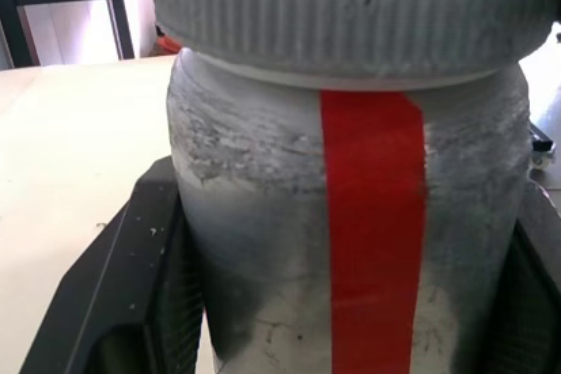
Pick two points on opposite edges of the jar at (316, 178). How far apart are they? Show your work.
True span ≈ 4.1 cm
Endpoints: (178, 178), (523, 178)
Span in pixels = 523 - 178 = 345 px
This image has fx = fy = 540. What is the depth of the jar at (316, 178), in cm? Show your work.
Distance from the camera = focal length × true span / span in pixels = 540 × 4.1 / 345 = 6.4 cm
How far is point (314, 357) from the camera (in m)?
0.067
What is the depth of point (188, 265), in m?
0.073
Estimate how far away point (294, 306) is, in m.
0.063
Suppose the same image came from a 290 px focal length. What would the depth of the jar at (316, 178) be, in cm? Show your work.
Distance from the camera = focal length × true span / span in pixels = 290 × 4.1 / 345 = 3.4 cm
